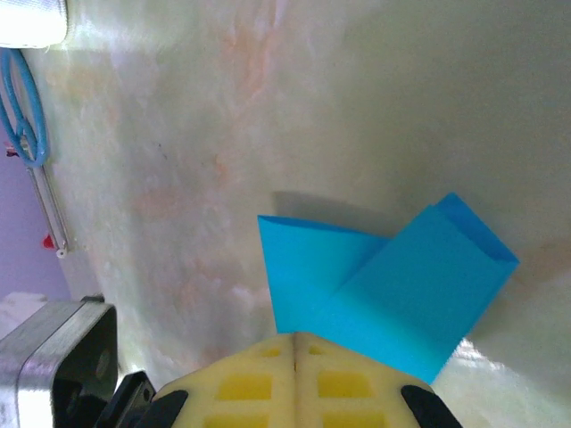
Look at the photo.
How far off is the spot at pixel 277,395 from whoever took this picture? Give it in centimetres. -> 6.2 centimetres
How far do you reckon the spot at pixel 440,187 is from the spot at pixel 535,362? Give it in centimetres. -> 4.5 centimetres
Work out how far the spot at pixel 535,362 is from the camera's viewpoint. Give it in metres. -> 0.078 metres
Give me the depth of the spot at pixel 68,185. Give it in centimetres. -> 37.0 centimetres
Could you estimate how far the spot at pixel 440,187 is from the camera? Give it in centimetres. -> 8.3 centimetres
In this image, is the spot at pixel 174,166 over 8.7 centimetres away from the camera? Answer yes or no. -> yes
